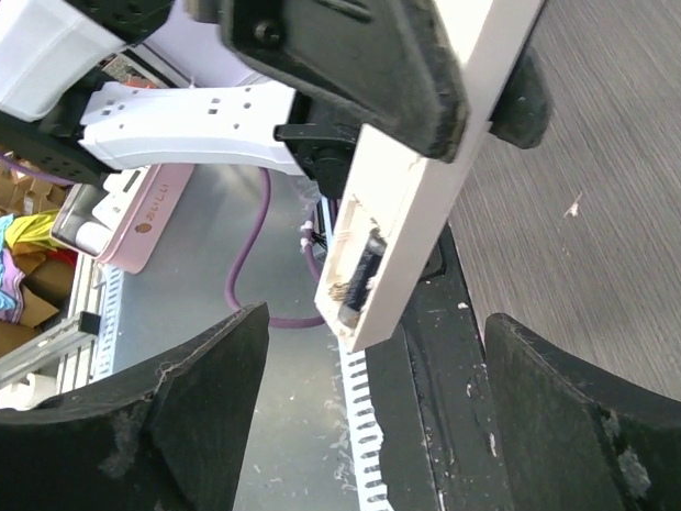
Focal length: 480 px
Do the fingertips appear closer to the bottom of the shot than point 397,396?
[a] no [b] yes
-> a
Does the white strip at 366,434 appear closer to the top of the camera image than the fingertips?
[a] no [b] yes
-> a
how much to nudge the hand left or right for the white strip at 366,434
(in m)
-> left by 0.012 meters
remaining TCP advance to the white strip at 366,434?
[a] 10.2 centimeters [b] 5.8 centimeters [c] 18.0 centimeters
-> b
